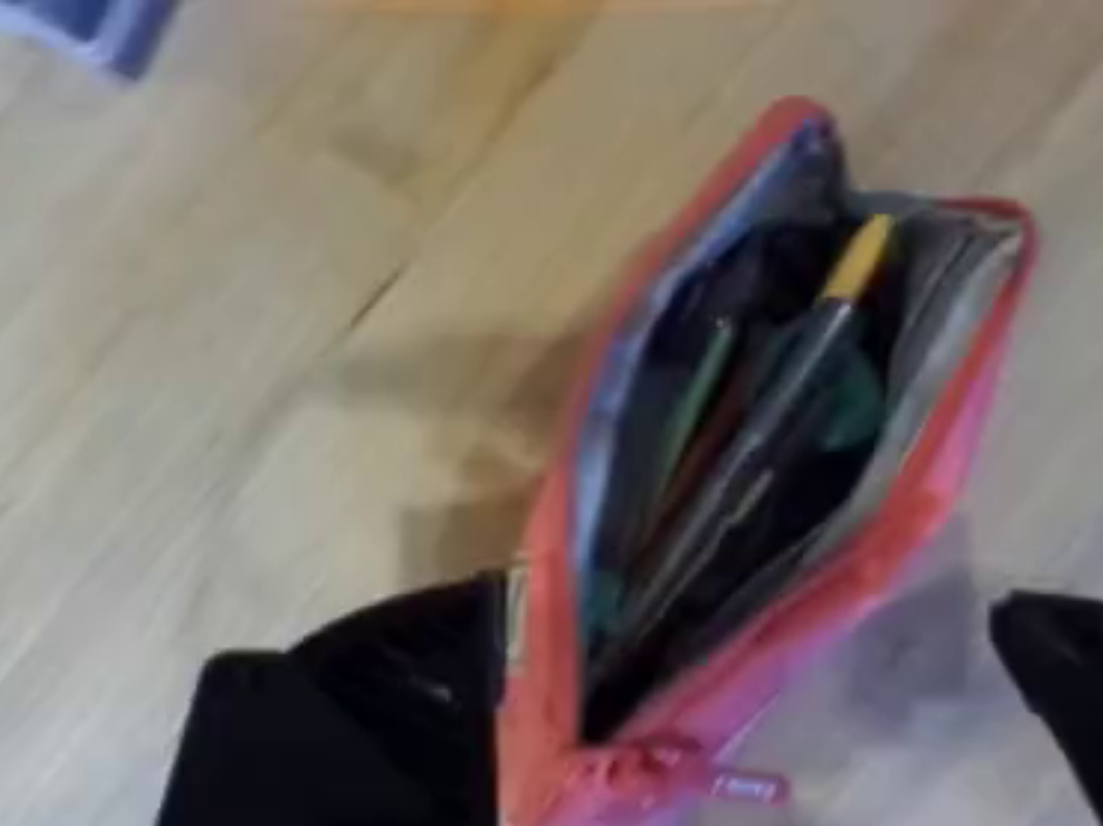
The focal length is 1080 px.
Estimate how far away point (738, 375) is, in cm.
32.9
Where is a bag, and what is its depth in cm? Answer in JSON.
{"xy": [792, 358], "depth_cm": 31.8}
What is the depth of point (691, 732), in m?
0.281
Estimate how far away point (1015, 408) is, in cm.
36.3
